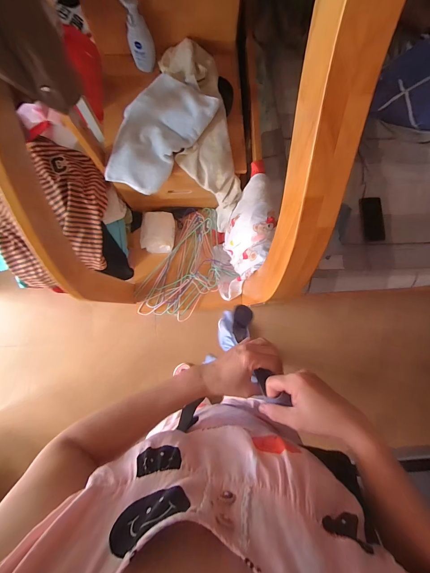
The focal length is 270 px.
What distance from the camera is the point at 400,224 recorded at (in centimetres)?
95.8

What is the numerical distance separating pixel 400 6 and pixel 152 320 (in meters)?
1.204

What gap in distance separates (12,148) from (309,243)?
446mm

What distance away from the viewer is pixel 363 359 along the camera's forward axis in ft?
4.717

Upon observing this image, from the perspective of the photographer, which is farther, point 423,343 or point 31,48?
point 423,343

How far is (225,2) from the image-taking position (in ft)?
2.121

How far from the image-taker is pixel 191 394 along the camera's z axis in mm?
387

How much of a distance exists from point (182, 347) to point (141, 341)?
0.656ft

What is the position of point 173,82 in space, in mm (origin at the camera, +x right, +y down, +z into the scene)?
(-110, -538, 704)

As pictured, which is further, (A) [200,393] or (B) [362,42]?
(A) [200,393]

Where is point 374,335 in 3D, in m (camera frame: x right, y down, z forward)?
(0.838, 0.258, 1.404)

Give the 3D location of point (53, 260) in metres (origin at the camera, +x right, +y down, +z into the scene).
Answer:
(-0.291, -0.047, 0.481)

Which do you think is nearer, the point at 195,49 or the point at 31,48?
the point at 31,48

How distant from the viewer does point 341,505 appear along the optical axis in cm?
26.2

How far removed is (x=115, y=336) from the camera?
1300 mm

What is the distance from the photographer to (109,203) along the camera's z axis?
0.842m

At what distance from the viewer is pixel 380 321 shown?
1.378m

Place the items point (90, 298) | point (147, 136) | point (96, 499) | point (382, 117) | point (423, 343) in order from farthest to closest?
point (423, 343)
point (382, 117)
point (147, 136)
point (90, 298)
point (96, 499)

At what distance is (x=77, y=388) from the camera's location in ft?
4.181

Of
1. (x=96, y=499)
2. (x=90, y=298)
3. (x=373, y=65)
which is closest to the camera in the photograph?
(x=96, y=499)

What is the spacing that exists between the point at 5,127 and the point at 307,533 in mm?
567

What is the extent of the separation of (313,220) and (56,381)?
135.8 centimetres

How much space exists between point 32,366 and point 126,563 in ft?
4.320
